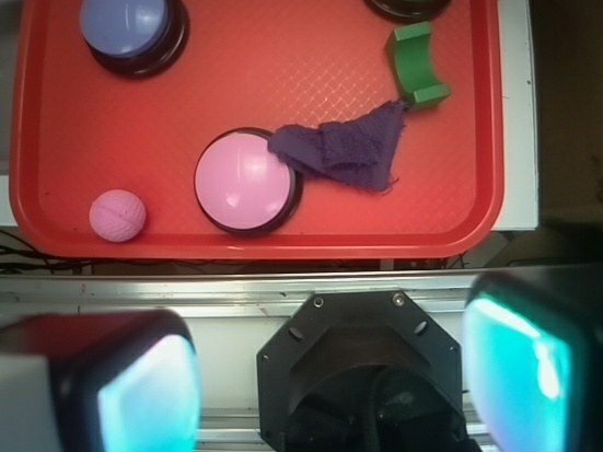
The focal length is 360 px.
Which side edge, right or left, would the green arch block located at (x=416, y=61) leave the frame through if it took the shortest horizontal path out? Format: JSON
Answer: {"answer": "right"}
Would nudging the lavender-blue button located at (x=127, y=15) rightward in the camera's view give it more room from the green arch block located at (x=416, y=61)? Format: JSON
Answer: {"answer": "no"}
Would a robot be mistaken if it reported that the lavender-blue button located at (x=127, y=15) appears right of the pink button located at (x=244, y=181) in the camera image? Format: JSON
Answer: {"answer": "yes"}
